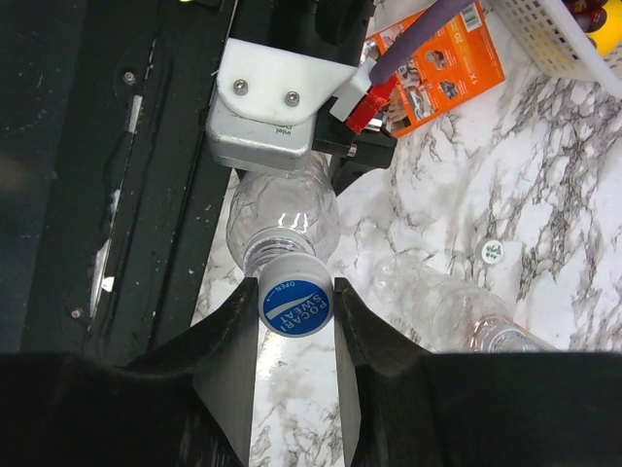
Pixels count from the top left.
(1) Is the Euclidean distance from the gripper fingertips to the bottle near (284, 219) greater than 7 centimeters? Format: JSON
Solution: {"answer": false}
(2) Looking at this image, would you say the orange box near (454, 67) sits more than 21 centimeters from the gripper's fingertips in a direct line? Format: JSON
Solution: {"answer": true}
